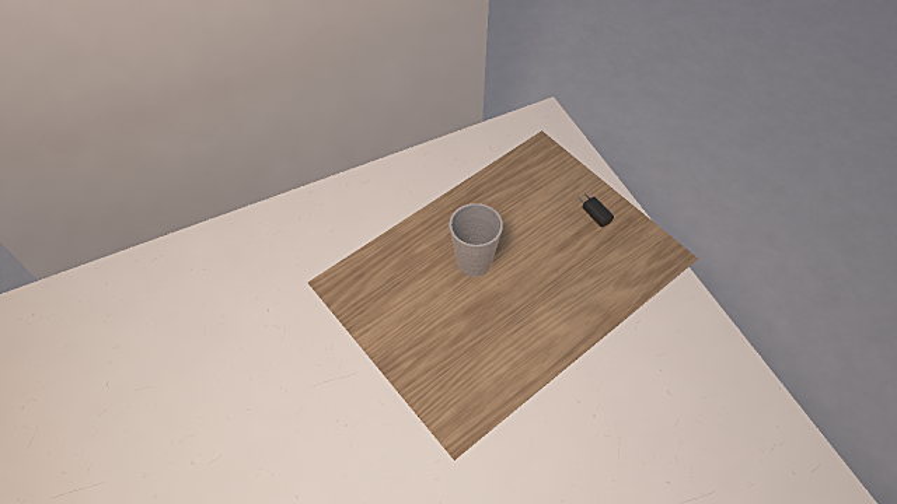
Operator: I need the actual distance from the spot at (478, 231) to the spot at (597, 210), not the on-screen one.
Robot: Approx. 0.188 metres
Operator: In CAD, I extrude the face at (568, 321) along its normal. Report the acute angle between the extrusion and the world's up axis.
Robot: Approx. 0°
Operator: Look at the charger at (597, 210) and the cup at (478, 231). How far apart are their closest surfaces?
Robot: Approx. 0.162 metres
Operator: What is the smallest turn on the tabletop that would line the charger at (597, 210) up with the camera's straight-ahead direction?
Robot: Approx. 33°
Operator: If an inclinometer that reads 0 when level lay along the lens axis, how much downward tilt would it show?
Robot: Approx. 57°
